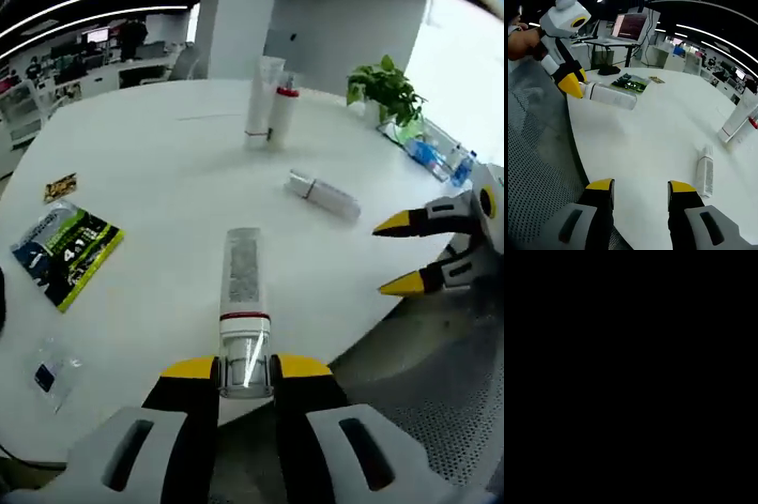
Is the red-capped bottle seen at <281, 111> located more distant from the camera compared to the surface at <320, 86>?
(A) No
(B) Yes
(A)

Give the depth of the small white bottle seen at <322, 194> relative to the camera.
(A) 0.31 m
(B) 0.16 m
(A)

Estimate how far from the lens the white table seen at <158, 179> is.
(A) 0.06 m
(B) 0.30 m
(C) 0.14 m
(B)

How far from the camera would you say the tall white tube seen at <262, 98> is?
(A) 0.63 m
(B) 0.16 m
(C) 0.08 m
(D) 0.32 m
(D)

